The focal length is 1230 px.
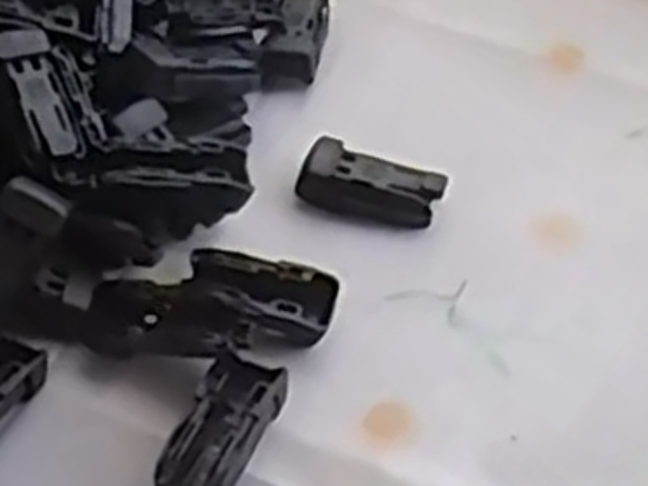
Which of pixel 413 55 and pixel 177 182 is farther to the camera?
pixel 413 55

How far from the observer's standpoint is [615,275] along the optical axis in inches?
15.44

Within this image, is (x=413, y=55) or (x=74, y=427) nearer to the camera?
(x=74, y=427)

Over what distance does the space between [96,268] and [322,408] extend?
8.0 cm

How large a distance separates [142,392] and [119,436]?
0.016 meters

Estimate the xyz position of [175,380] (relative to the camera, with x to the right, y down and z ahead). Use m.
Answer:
(-0.044, 0.041, 0.370)

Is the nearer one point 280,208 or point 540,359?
point 540,359

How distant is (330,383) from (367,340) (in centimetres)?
1.9

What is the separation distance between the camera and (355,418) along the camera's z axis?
14.07 inches

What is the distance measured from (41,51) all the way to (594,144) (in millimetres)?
190

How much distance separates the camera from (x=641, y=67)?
45.3 centimetres

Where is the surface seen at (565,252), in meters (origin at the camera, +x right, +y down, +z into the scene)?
(0.079, 0.003, 0.399)

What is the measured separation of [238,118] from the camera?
423mm

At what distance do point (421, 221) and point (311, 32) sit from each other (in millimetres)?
95

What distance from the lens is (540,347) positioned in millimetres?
376

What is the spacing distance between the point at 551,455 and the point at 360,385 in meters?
0.058

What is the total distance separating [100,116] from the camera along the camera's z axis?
396 mm

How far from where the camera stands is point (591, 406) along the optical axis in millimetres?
361

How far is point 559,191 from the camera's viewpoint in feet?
1.362

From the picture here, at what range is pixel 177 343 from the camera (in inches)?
14.10

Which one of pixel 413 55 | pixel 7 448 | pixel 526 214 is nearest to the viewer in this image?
pixel 7 448

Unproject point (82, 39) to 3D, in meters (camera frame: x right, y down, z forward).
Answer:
(-0.080, -0.068, 0.409)

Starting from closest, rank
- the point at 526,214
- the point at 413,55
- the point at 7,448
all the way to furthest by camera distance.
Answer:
the point at 7,448 → the point at 526,214 → the point at 413,55
